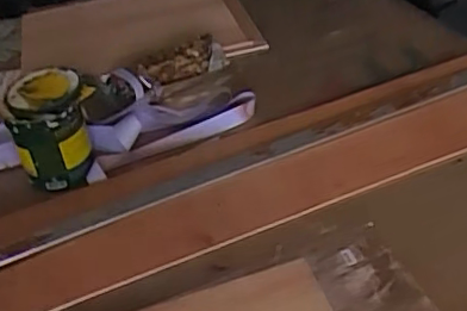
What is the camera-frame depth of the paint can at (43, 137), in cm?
99.2
